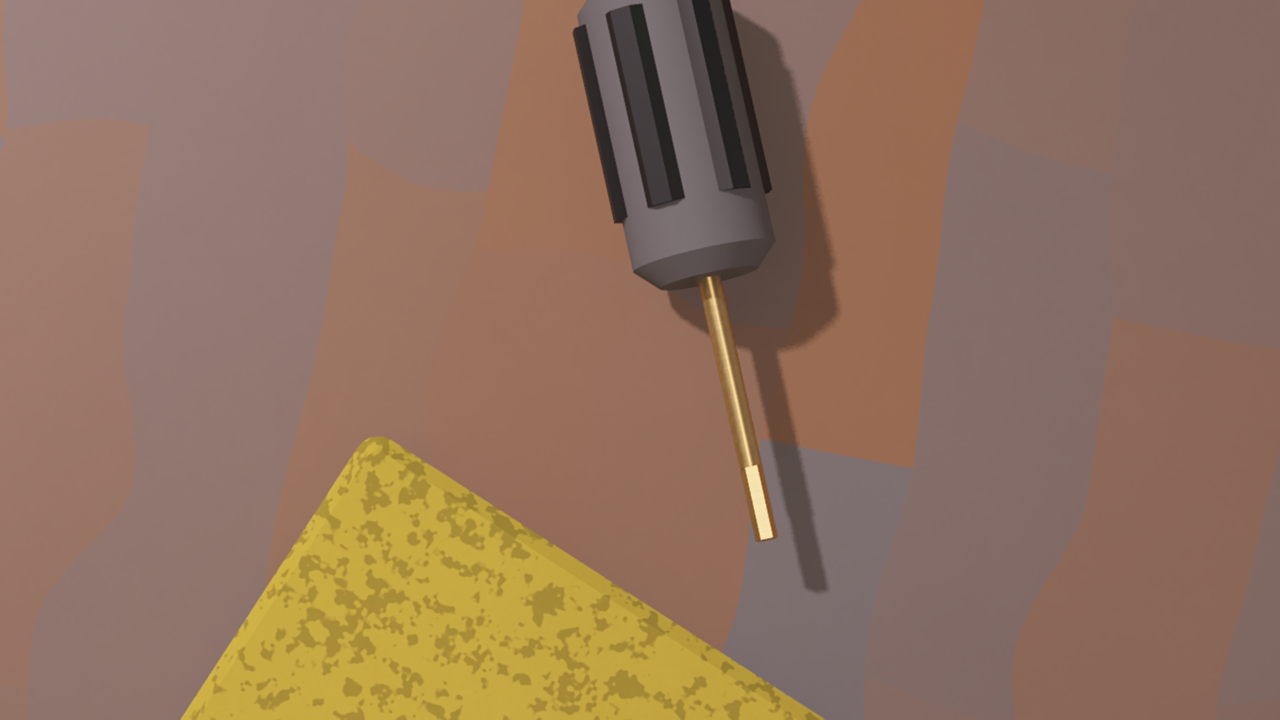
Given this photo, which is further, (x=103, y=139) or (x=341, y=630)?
(x=103, y=139)

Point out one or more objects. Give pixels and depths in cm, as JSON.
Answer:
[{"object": "screwdriver", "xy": [684, 170], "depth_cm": 51.6}]

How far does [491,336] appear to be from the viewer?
53.5 centimetres

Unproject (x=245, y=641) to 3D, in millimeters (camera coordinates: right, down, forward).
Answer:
(-51, 36, 500)

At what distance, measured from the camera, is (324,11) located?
54.0 centimetres

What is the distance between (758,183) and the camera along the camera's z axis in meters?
0.522

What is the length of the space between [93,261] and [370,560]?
6.7 centimetres

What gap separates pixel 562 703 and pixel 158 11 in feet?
0.382

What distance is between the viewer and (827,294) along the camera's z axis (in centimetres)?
53.5

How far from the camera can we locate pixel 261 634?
500mm

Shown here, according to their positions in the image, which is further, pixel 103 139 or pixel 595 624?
pixel 103 139

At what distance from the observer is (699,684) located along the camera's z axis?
0.498m

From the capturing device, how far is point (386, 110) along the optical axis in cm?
53.8

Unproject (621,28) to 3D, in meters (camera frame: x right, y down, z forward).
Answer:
(-0.002, -0.044, 0.518)

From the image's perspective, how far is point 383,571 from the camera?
19.70 inches

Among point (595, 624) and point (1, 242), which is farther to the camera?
point (1, 242)

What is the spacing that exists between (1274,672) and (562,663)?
101 millimetres

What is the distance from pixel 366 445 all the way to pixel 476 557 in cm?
2.1
